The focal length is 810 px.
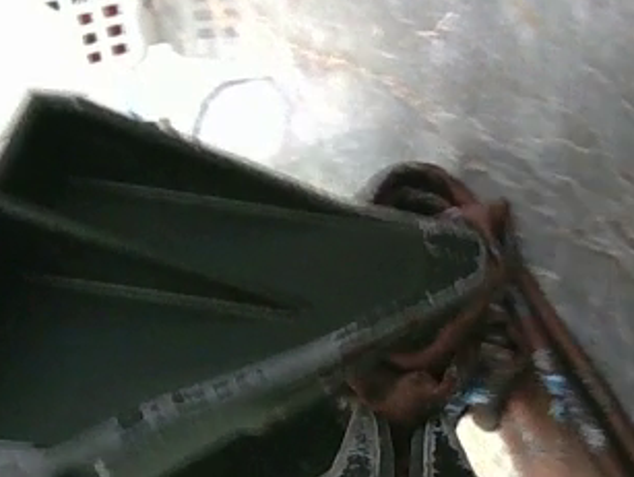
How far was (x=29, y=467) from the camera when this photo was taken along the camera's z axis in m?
0.102

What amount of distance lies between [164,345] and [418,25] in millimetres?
81

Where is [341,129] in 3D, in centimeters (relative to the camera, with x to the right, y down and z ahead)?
(0.7, -2.9, 22.1)

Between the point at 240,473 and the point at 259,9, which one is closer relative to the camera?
the point at 240,473

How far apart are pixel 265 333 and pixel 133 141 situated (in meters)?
0.039

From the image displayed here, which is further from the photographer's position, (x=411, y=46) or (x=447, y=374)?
(x=411, y=46)

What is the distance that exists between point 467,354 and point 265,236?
0.042 meters

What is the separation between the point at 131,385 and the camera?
0.399 feet

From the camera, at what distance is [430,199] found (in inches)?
6.55

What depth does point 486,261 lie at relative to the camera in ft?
0.468

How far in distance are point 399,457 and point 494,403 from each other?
0.038m

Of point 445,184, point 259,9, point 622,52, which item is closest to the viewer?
point 622,52

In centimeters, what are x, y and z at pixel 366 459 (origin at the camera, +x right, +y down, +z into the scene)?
(0.7, 3.1, 11.3)

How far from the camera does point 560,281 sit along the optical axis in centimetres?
13.6

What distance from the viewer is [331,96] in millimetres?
221

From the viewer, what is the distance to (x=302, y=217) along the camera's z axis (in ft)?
0.473

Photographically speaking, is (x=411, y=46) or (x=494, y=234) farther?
(x=411, y=46)

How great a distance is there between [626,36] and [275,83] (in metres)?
0.173

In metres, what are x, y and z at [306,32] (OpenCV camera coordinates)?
(-0.002, -0.056, 0.227)

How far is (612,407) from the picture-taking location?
0.417ft

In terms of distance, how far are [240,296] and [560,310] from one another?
56 mm

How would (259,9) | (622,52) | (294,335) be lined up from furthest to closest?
(259,9), (294,335), (622,52)

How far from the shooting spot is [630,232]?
114 mm
